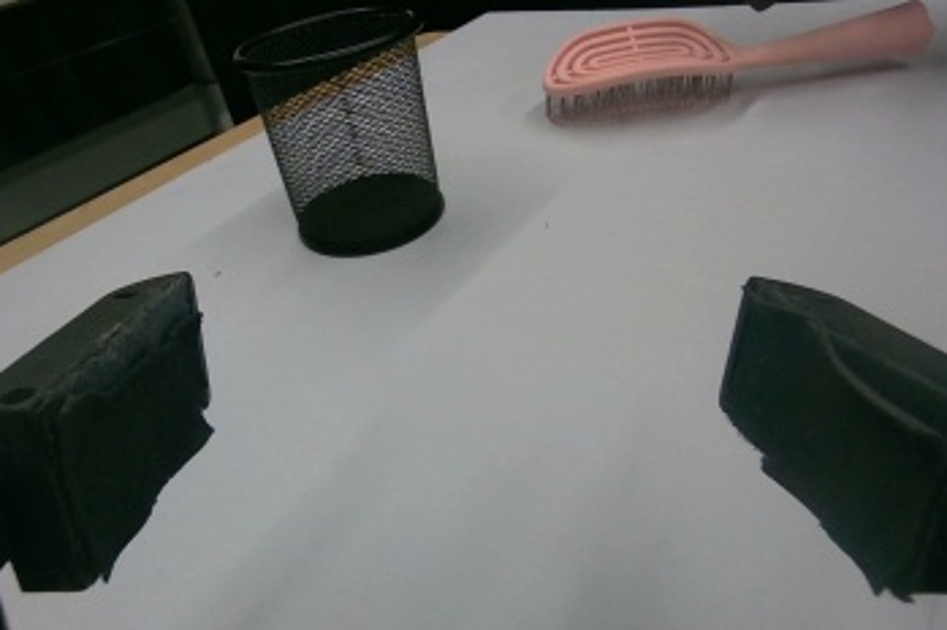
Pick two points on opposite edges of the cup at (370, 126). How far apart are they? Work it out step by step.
Real size ≈ 7.4 cm
Edges: (274, 154), (423, 112)
Size in the image = sqrt((423 - 274)^2 + (154 - 112)^2) = 155 px
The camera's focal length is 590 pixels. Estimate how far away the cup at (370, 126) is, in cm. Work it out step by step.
Distance from the camera = focal length * real size / size in the image = 590 * 7.4 / 155 = 28.2 cm
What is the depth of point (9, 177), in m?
1.49
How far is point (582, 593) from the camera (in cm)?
15.3
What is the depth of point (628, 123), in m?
0.38
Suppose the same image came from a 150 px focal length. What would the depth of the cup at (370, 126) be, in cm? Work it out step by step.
Distance from the camera = focal length * real size / size in the image = 150 * 7.4 / 155 = 7.2 cm
